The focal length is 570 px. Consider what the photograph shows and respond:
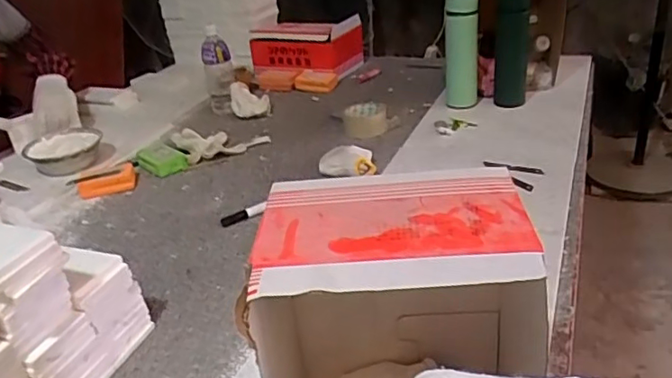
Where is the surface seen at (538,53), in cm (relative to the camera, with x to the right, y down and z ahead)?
(45.7, -30.6, 128.8)

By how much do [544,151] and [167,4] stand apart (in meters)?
1.25

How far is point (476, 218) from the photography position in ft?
1.25

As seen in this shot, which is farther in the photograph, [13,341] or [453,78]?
[453,78]

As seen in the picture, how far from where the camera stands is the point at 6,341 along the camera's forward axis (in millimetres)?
545

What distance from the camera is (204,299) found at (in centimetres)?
75.4

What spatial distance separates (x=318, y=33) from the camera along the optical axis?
1.50 metres

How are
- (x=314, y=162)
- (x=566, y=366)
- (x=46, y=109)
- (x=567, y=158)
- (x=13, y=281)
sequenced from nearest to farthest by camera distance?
(x=13, y=281), (x=566, y=366), (x=567, y=158), (x=314, y=162), (x=46, y=109)

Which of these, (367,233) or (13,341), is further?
(13,341)

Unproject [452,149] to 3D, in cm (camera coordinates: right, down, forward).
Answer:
(21.7, -7.3, 106.1)

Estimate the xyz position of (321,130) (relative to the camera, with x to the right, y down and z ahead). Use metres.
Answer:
(-0.032, -0.126, 1.213)

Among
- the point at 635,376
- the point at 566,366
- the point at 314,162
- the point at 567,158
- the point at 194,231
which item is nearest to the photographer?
the point at 566,366

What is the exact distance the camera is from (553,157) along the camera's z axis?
0.99 m

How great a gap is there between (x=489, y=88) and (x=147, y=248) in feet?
2.65

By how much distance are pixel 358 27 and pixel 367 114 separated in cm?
47.9

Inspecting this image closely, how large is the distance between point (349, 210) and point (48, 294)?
367mm

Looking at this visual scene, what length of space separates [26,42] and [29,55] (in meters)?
0.07

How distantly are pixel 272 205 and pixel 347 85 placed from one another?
1.04 metres

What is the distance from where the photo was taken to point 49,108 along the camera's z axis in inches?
49.30

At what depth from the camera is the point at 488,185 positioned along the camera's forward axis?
42.2 cm

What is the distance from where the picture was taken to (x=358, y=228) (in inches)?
15.29

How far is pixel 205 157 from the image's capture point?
1.12 m
